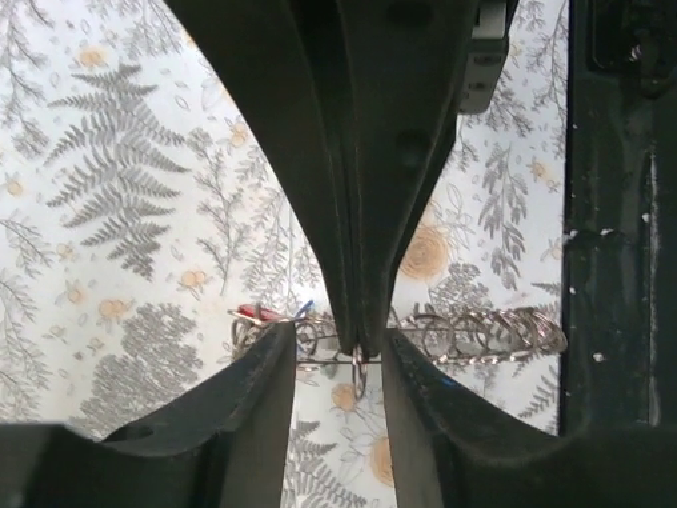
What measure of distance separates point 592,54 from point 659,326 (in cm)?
21.3

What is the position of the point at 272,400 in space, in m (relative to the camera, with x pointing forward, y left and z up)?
(0.095, 0.012, -0.027)

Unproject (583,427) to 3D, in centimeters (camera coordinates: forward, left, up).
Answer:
(37.0, -17.7, -12.5)

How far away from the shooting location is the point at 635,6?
405mm

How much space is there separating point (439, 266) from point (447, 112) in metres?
0.282

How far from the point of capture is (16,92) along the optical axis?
37.6 cm

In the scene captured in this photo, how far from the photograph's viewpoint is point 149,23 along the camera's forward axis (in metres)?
0.388

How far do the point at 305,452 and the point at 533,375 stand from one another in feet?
0.564

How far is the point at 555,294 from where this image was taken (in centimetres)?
38.1

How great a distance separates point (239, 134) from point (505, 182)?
199 millimetres

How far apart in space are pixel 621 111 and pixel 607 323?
0.538 ft

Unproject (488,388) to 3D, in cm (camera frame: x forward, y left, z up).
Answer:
(37.0, -10.7, -9.6)

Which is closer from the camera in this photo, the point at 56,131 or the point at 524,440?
the point at 524,440

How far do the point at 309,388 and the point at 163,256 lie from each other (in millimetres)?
138

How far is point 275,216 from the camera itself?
0.376 m

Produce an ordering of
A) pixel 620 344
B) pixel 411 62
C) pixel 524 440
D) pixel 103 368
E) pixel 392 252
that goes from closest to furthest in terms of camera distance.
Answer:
pixel 524 440 → pixel 411 62 → pixel 392 252 → pixel 103 368 → pixel 620 344

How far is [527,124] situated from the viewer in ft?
1.300

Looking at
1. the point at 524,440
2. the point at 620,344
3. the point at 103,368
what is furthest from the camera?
the point at 620,344

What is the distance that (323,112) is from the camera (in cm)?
10.7

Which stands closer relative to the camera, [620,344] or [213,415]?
[213,415]

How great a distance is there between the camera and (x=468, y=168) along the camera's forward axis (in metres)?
0.389

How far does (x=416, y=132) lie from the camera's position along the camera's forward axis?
0.353 feet
